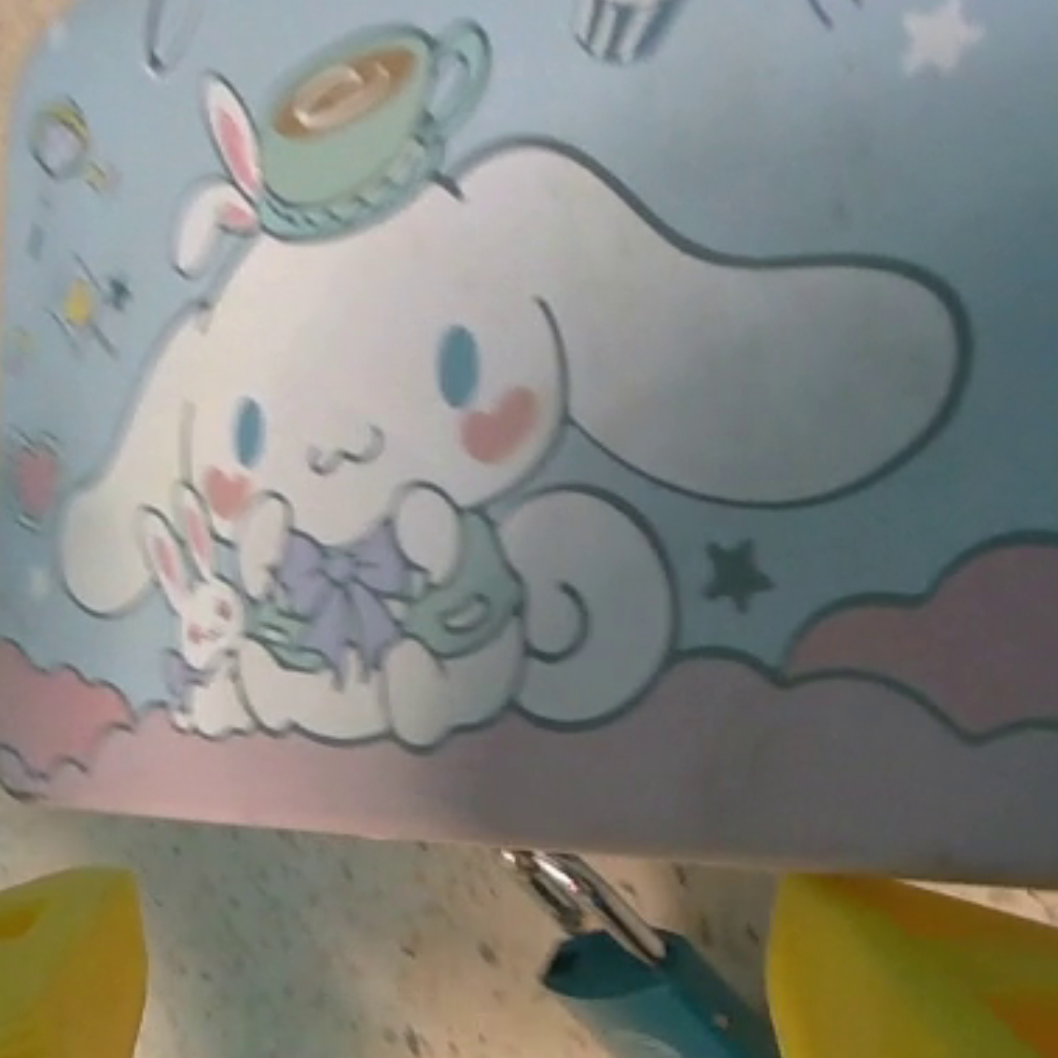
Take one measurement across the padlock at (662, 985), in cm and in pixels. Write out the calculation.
Actual size ~ 1.7 cm
Opposite edges: (600, 1041), (698, 954)
Size in pixels = sqrt((698 - 600)**2 + (1041 - 954)**2) = 131 px
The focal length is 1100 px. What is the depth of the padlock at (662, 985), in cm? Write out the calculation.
Depth = focal length * actual size / size in pixels = 1100 * 1.7 / 131 = 14.3 cm
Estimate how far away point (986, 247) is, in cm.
7.5
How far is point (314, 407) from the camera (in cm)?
12.3
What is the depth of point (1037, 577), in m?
0.07
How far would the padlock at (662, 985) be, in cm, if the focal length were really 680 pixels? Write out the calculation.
Depth = focal length * actual size / size in pixels = 680 * 1.7 / 131 = 8.8 cm
